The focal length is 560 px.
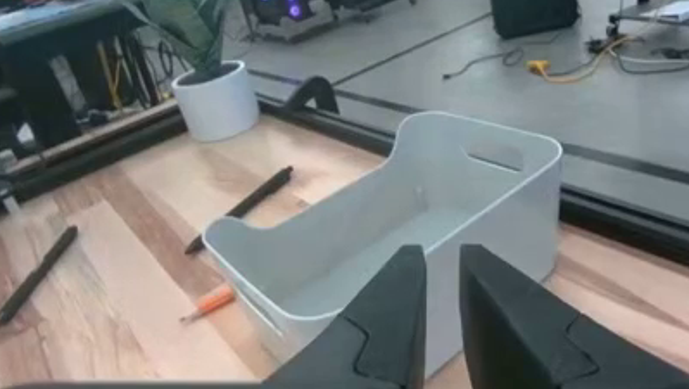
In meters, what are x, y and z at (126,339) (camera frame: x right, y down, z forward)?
(-0.150, 0.100, 0.407)

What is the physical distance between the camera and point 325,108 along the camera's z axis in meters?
0.723

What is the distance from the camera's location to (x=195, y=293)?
43.5 centimetres

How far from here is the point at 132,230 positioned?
55.3 cm

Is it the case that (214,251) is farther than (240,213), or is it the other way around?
(240,213)

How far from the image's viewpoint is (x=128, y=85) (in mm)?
1225

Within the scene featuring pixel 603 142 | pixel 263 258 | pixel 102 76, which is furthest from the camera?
pixel 603 142

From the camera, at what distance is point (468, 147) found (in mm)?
399

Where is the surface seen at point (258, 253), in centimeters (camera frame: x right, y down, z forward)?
(-5.5, 3.7, 37.0)

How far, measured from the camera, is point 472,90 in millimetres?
2951

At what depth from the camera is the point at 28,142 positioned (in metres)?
1.058

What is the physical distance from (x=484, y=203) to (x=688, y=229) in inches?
5.21

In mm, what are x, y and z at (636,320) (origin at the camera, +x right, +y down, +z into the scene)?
(162, 70, 301)

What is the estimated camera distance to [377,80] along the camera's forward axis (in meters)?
3.478

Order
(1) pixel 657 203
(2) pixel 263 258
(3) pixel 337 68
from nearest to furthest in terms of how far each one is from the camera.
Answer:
(2) pixel 263 258, (1) pixel 657 203, (3) pixel 337 68

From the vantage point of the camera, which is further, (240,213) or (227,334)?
(240,213)

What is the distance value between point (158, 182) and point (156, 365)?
30.5 cm

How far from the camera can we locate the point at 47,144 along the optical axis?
3.544 feet

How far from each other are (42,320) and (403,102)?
8.907ft

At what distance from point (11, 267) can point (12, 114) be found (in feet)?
1.945

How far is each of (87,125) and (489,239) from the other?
40.60 inches

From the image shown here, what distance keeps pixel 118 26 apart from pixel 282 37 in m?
3.948
